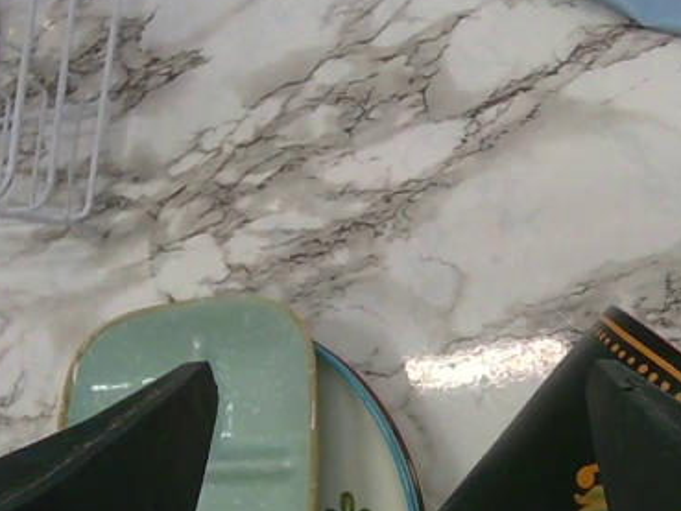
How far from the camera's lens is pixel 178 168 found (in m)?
0.410

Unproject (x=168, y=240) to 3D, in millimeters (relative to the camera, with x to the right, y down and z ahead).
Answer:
(-91, -8, 402)

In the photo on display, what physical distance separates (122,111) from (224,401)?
0.652ft

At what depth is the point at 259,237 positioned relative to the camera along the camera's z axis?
0.374 metres

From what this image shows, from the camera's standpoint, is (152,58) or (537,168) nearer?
(537,168)

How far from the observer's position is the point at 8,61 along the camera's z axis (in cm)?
50.1

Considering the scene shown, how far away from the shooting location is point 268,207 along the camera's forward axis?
37.5 cm

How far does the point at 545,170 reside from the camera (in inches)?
12.15

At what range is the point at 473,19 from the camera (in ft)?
1.124

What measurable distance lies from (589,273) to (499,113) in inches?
3.38

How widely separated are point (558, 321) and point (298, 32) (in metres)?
0.209

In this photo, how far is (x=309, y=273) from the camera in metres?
0.354

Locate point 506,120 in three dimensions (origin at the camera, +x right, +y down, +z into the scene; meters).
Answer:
(0.075, -0.061, 0.323)

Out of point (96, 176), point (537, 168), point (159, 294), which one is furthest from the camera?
point (96, 176)

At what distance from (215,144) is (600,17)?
0.207 meters

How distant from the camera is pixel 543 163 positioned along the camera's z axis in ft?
1.017

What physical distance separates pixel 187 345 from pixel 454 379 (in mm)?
121

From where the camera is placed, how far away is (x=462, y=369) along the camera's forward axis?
306 millimetres

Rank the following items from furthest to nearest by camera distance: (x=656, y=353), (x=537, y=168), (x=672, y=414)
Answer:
1. (x=537, y=168)
2. (x=656, y=353)
3. (x=672, y=414)

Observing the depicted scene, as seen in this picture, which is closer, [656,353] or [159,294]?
[656,353]

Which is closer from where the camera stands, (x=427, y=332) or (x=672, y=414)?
(x=672, y=414)

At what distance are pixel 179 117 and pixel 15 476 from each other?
1.132 feet

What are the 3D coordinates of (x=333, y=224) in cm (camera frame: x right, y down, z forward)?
(-0.3, -1.5, 35.4)
